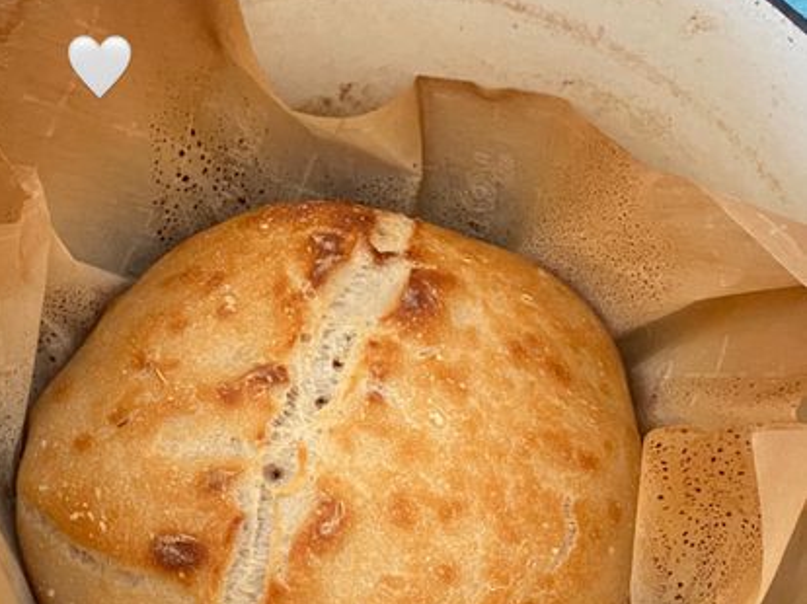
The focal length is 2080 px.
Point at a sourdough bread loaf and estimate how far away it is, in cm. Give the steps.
Location: (340, 490)
Edges: (30, 443), (626, 530)
Apparent size = √((626 − 30)² + (530 − 443)²) = 602 px
Real size ≈ 18.2 cm
Depth = focal length × real size ÷ apparent size = 2080 × 18.2 ÷ 602 = 62.9 cm
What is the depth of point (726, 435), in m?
0.66
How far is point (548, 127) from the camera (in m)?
0.70
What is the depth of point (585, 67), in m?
0.70
